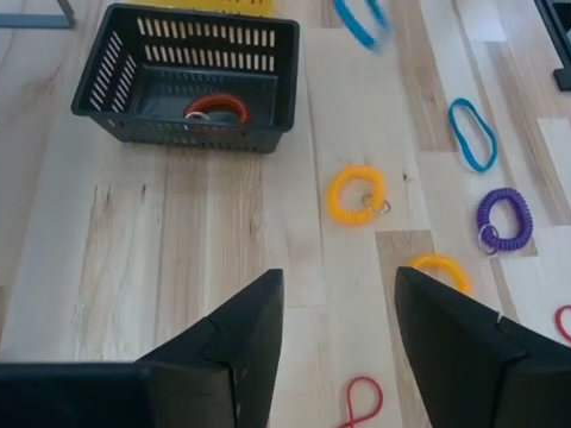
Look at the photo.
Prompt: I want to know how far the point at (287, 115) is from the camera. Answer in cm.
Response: I'd estimate 28.9 centimetres.

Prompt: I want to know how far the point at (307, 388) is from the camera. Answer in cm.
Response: I'd estimate 25.5 centimetres.

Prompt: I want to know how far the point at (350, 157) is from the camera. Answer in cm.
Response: I'd estimate 33.2 centimetres.

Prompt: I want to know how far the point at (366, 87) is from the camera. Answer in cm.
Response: I'd estimate 36.5 centimetres.

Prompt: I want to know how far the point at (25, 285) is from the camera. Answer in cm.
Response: I'd estimate 27.9 centimetres.

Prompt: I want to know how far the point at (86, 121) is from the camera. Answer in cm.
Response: I'd estimate 33.8 centimetres.

